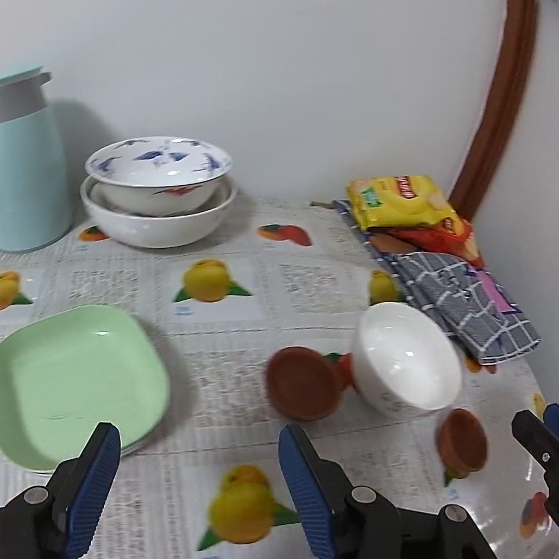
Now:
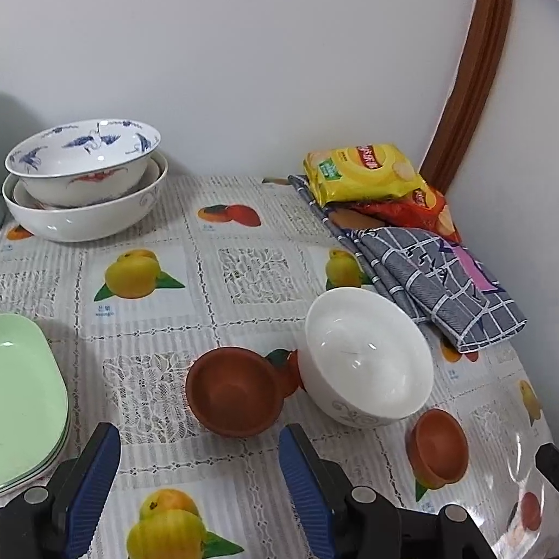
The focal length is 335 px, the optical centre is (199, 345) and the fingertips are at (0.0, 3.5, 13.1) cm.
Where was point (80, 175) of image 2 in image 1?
[165, 188]
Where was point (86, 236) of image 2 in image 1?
[162, 244]
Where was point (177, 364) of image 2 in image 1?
[250, 360]
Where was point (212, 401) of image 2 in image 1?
[283, 392]
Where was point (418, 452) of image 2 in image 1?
[447, 445]
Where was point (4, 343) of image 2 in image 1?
[97, 332]
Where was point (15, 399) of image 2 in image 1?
[107, 383]
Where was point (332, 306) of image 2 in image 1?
[378, 317]
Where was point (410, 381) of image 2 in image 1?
[442, 384]
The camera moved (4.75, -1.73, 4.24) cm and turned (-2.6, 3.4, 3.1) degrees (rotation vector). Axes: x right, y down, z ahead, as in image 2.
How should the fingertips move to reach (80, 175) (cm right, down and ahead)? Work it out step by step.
In image 1: (165, 188)
Lens distortion: too large to triangulate
Depth by eye ≈ 26.5 cm
Right of the camera ≈ -11.0 cm
Down from the camera ≈ -15.7 cm
Offset = (right, down, depth) − fingertips = (-11.0, -15.7, 26.5) − (0.0, 3.5, 13.1) = (-11.0, -19.2, 13.4) cm
If I closed now, would that point be between the fingertips? no
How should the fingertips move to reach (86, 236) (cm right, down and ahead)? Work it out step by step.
In image 1: (162, 244)
Lens distortion: too large to triangulate
Depth by eye ≈ 31.7 cm
Right of the camera ≈ -11.6 cm
Down from the camera ≈ -11.2 cm
Offset = (right, down, depth) − fingertips = (-11.6, -11.2, 31.7) − (0.0, 3.5, 13.1) = (-11.6, -14.7, 18.6) cm
If I closed now, would that point be between the fingertips? no
